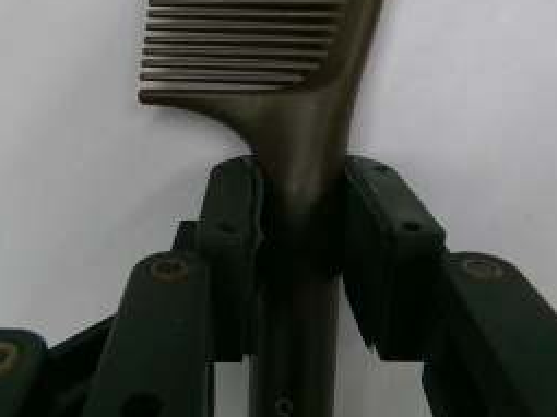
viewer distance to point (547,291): 11 centimetres
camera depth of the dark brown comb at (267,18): 9 centimetres
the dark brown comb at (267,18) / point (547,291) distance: 9 centimetres
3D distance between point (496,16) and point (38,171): 11 centimetres
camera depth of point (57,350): 6 centimetres
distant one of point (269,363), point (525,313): Point (269,363)
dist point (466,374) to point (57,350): 6 centimetres
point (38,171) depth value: 11 centimetres
